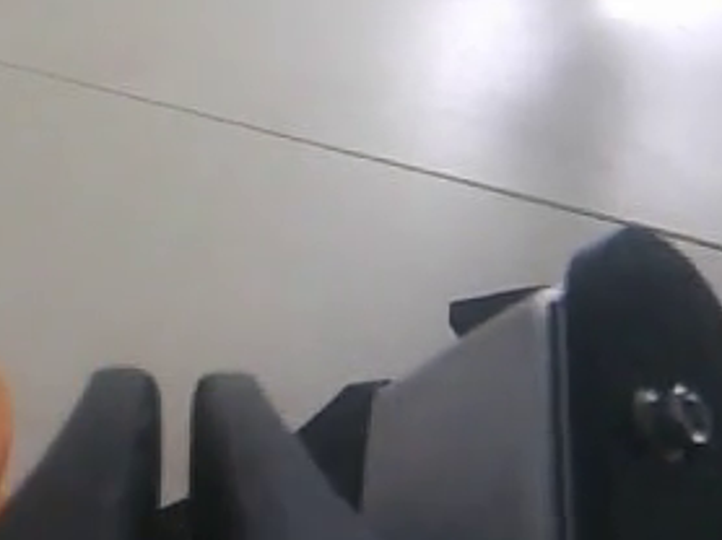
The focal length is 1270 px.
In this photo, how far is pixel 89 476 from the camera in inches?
3.53

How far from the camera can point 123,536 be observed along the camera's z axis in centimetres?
8.3

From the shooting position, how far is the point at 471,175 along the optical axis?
663mm

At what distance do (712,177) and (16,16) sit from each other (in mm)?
393

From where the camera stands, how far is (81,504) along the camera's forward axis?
3.36 inches

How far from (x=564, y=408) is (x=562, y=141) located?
0.590 m

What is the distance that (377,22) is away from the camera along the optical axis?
2.536 ft

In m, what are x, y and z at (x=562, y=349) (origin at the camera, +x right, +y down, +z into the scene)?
(0.019, 0.008, 0.130)

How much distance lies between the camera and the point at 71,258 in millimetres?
556

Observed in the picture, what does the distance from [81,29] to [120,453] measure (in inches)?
25.74

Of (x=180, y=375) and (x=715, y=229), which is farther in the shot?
(x=715, y=229)

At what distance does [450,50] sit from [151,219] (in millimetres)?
254

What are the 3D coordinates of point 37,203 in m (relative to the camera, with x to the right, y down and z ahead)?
(-0.149, -0.030, 0.579)

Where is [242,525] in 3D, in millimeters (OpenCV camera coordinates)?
(-8, 17, 84)

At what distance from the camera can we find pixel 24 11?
2.355 ft

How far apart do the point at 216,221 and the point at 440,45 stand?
9.26 inches

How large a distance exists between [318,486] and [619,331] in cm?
5.0

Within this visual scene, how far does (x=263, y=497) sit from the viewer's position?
8.8 cm

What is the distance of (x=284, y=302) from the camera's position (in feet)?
1.830
